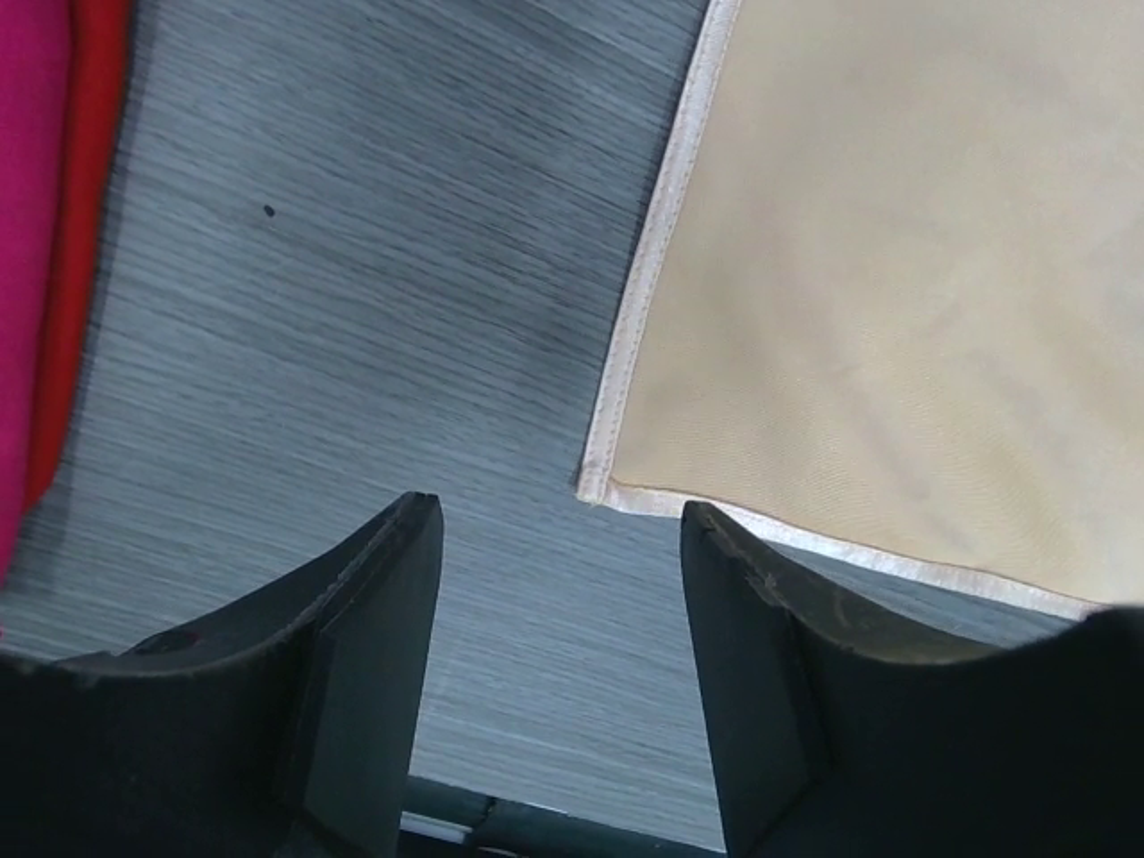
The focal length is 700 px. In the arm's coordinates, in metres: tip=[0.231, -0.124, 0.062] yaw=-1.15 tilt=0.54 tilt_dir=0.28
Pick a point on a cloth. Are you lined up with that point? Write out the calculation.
Cloth: at (880, 338)
Spot straight below the gripper: (543, 435)
Offset right in the picture ≈ 0.094 m
Offset up in the picture ≈ 0.027 m
Picture right, in the arm's axes = (cos(yaw), sin(yaw)) = (cos(-1.15), sin(-1.15)) = (0.408, -0.913)
Picture up, in the arm's axes = (-sin(yaw), cos(yaw)) = (0.913, 0.408)
Move = offset right * picture right + offset up * picture up = 0.094 * (0.408, -0.913) + 0.027 * (0.913, 0.408) = (0.063, -0.075) m
New position = tip + move = (0.231, -0.124) + (0.063, -0.075) = (0.294, -0.199) m
Distance to move = sqrt(0.063^2 + (-0.075)^2) = 0.098 m
Lined up (within 0.02 m)? 0.098 >= 0.02, so no
